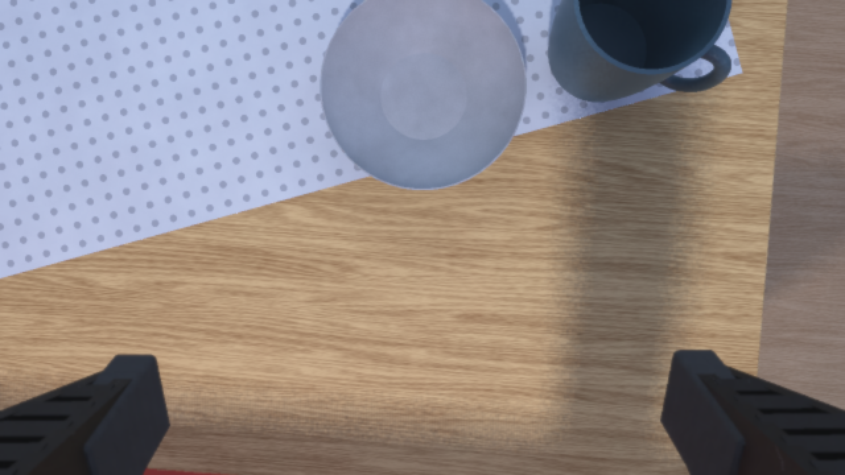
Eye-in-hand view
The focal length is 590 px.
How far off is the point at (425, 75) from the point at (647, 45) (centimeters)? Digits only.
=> 16.9
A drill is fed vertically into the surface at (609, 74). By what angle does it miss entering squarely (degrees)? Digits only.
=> 90
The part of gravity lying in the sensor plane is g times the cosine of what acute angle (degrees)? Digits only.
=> 88
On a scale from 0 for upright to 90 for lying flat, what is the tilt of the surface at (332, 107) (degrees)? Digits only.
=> 41
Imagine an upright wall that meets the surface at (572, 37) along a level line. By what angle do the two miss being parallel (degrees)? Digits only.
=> 0
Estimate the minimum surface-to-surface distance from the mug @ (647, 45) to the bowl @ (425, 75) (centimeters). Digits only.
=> 2.1
